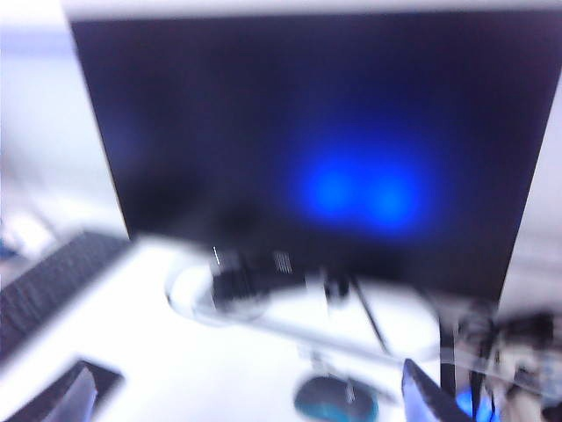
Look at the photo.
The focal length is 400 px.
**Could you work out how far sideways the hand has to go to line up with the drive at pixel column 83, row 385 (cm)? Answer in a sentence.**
To line the gripper up with the drive at pixel column 83, row 385, it needs to move 3.6 cm left.

